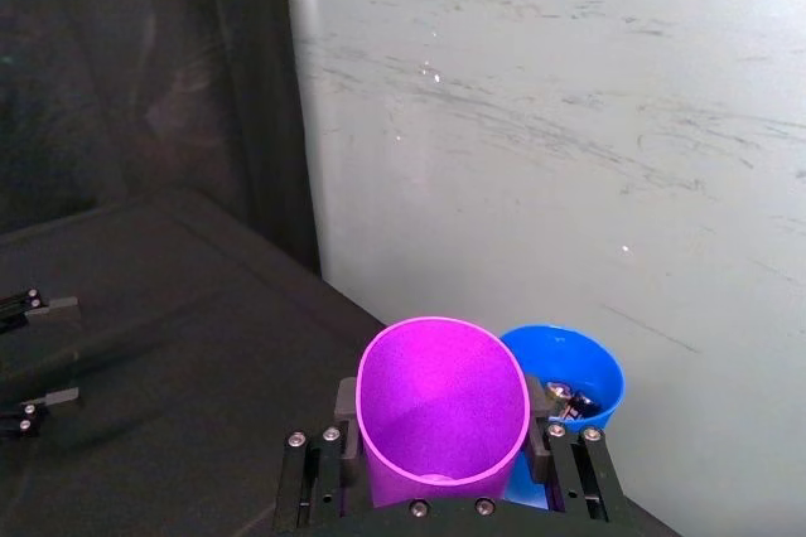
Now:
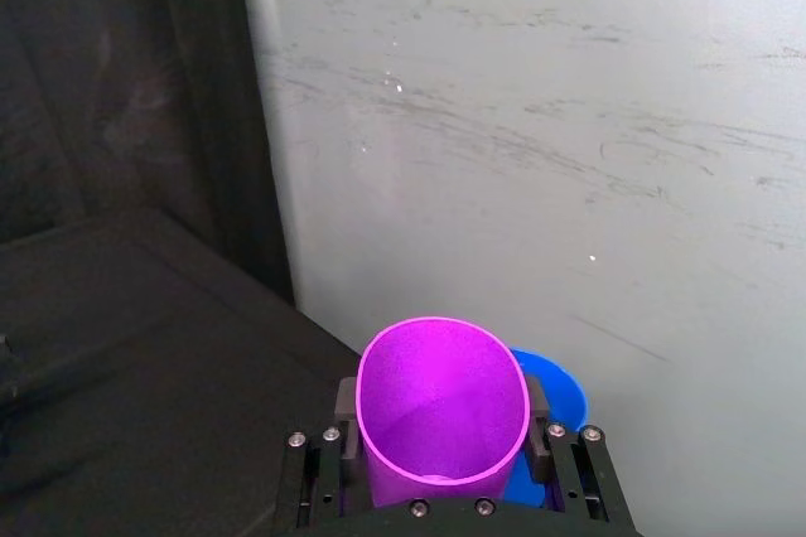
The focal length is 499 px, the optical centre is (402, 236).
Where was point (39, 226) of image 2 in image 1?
[87, 203]
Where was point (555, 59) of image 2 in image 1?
[596, 51]
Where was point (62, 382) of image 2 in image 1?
[117, 348]
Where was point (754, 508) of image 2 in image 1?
[779, 499]
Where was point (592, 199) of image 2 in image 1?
[627, 190]
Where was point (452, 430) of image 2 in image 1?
moved
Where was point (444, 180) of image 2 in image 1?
[478, 169]
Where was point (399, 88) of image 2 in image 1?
[437, 78]
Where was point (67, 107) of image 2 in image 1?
[116, 90]
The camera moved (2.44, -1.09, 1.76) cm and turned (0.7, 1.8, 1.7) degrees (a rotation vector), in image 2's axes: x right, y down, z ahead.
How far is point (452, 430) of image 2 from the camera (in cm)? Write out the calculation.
In image 1: it moved, so can't triangulate
Depth by eye ≈ 17.7 cm
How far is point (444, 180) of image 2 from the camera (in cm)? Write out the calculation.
In image 1: (478, 169)
Lens distortion: small
With the camera's turn undone = (478, 169) rotated by (-0.7, -1.8, -1.7) degrees = (460, 173)
Disparity in x = 460 − 444 = 16 px
Pixels from centre = 460 − 402 = 58 px
Depth = (focal length × move right − pixels from centre × move ahead) / disparity = (499 × 2.44 − 58 × 1.76) / 16 = (1217.56 − 102.08) / 16 = 1115.48 / 16 = 69.7 cm
